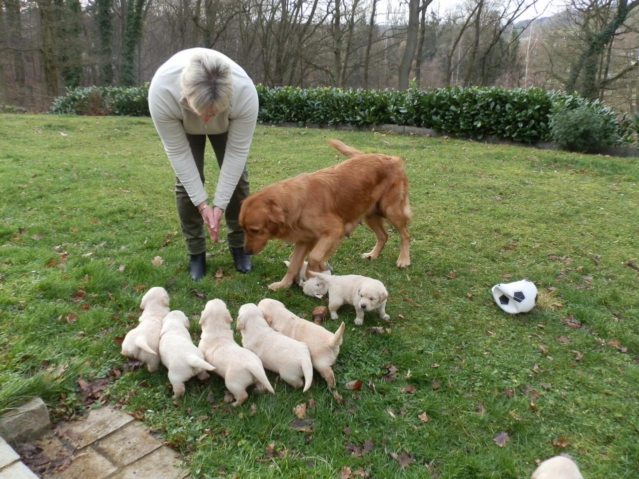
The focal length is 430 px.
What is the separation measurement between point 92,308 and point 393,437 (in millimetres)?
2848

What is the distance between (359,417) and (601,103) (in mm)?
14282

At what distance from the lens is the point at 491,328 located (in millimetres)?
4046

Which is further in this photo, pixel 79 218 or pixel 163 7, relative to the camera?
pixel 163 7

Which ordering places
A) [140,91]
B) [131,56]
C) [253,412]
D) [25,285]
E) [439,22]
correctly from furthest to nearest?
[439,22], [131,56], [140,91], [25,285], [253,412]

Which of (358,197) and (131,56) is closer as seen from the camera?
(358,197)

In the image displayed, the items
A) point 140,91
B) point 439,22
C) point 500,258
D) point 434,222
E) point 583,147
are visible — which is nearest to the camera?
point 500,258

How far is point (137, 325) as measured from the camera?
3661 mm

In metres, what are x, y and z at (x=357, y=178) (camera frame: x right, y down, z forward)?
(0.43, -0.69, 4.82)

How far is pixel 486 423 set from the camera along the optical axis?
2919 mm

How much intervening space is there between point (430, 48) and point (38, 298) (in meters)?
41.0

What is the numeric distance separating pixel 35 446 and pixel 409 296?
340cm

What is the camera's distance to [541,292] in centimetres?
473

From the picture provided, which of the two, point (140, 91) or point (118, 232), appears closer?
point (118, 232)

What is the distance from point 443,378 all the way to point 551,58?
31.5 metres

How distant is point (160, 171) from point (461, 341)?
25.7 feet

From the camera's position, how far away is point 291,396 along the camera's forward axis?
302 cm

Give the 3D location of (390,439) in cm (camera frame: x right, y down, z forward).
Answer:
(46, 129, 276)

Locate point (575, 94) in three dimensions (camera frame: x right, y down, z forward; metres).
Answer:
(8.11, -4.59, 13.56)

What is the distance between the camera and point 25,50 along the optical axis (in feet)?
76.9

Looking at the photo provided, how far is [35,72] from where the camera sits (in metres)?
33.0

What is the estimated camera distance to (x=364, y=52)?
33.4 m

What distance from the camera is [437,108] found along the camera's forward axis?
46.8ft
